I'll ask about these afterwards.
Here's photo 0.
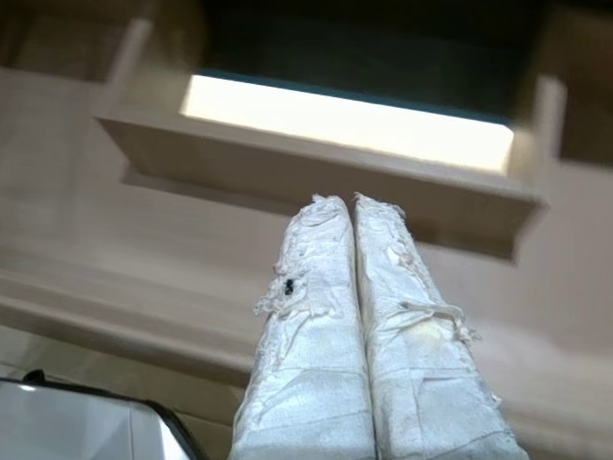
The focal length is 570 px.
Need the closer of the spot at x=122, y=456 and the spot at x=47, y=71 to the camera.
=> spot at x=122, y=456
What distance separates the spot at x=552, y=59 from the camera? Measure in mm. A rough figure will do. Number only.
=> 528
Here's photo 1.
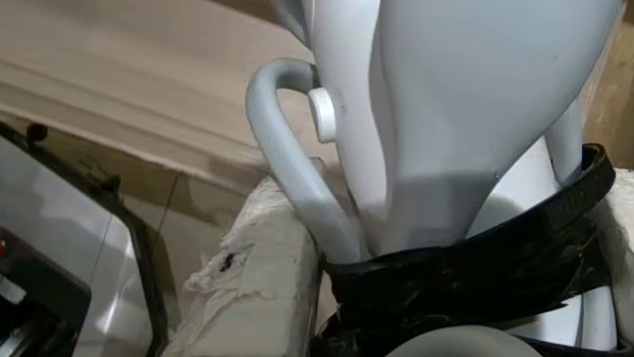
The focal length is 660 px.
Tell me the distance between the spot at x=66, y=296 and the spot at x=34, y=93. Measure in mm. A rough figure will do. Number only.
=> 242
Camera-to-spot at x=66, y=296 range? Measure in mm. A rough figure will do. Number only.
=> 827
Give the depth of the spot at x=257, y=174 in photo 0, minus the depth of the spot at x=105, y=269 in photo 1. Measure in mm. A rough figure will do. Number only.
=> -249
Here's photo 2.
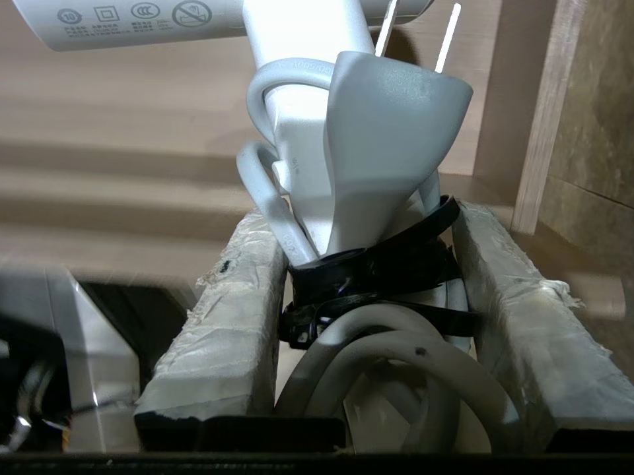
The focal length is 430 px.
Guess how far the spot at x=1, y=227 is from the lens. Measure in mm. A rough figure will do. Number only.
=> 294
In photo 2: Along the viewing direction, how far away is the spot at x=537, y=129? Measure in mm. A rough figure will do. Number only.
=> 284
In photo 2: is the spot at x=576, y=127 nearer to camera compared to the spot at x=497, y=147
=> nope
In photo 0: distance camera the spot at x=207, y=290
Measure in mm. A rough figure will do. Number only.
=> 584
